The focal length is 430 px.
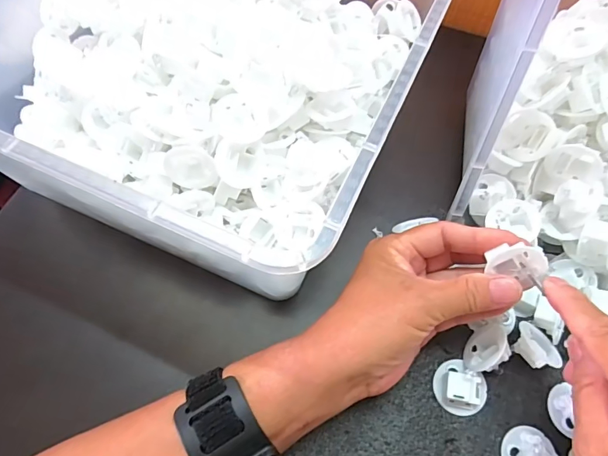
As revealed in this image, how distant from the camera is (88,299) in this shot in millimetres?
311

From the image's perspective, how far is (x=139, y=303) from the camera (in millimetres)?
309

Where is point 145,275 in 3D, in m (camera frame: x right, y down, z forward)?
(-0.116, 0.035, 0.320)

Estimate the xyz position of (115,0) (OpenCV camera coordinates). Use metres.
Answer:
(-0.142, -0.172, 0.330)

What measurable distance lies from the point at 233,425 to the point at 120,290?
0.493 feet

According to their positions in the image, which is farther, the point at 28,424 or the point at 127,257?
the point at 127,257

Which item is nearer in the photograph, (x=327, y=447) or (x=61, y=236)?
(x=327, y=447)

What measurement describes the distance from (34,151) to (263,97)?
131 millimetres

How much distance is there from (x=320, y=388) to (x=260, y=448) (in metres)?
0.043

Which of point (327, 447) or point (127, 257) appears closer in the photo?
point (327, 447)

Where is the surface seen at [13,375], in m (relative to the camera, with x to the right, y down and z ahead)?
(-0.189, 0.096, 0.286)

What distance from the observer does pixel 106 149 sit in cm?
29.9

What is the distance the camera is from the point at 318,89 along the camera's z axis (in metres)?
0.274

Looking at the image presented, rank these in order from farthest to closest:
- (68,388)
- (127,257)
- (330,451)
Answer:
(127,257) > (68,388) > (330,451)

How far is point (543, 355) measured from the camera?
0.265 meters

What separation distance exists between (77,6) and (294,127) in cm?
19.8

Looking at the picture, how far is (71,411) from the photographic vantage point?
0.285 metres

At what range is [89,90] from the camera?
0.999ft

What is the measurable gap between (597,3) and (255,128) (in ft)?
0.857

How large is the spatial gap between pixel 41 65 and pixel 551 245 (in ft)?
1.303

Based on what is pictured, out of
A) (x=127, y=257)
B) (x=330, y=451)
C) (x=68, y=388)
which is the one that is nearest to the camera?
(x=330, y=451)

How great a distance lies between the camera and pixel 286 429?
23.1 cm

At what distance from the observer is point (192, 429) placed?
0.214m
